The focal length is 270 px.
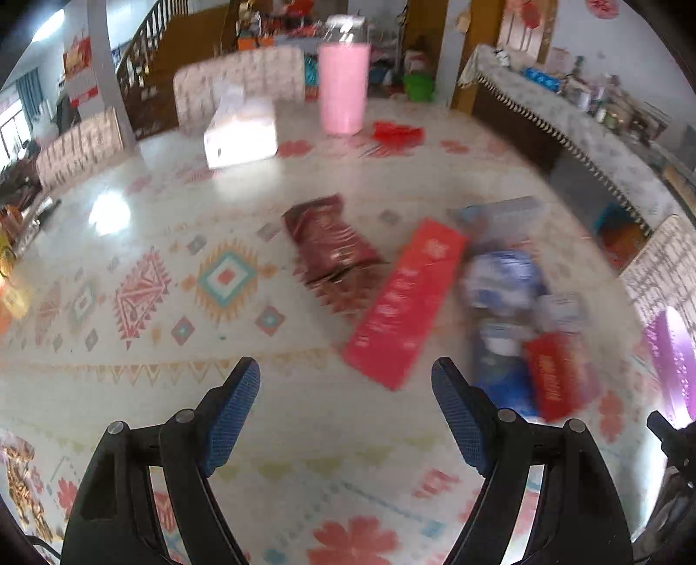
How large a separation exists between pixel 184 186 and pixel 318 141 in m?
0.20

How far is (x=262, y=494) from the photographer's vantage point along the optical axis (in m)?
0.12

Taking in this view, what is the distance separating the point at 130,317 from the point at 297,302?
0.16m

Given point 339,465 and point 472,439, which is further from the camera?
point 339,465

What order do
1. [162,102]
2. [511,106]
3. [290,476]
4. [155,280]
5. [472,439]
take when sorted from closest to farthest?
[472,439]
[290,476]
[155,280]
[511,106]
[162,102]

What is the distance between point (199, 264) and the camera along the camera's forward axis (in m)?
0.21

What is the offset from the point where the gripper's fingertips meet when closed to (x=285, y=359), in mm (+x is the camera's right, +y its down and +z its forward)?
(-40, 12, 40)

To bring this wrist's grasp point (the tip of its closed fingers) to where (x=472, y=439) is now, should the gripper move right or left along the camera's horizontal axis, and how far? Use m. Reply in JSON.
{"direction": "right", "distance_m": 0.040}

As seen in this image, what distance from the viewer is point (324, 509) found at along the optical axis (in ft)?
0.38

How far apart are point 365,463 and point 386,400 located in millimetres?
43

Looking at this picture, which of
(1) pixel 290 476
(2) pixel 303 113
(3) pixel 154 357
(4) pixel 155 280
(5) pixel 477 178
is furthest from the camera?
(2) pixel 303 113

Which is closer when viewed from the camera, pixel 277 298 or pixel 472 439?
pixel 472 439

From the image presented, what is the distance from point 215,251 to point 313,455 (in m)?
0.19

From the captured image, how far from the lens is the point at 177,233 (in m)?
0.23

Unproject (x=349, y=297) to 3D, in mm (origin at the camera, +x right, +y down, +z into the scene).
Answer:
(3, 6, 200)

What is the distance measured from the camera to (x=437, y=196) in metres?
0.28

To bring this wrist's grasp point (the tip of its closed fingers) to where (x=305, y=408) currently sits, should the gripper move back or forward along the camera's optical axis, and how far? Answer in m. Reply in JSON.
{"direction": "forward", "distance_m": 0.023}

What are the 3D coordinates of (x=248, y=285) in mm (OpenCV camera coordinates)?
(-77, -3, 202)

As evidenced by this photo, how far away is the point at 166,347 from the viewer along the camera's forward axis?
6.63 inches

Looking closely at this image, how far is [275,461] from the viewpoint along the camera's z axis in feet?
0.44

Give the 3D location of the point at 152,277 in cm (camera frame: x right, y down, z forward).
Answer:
(-18.2, -1.1, 20.4)

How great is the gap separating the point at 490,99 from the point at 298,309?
1.61 meters

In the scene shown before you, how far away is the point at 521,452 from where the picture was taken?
0.05m

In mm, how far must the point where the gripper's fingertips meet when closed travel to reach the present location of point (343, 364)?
42

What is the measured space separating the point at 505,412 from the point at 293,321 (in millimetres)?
148

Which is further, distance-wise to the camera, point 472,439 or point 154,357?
point 154,357

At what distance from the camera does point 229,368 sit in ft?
0.54
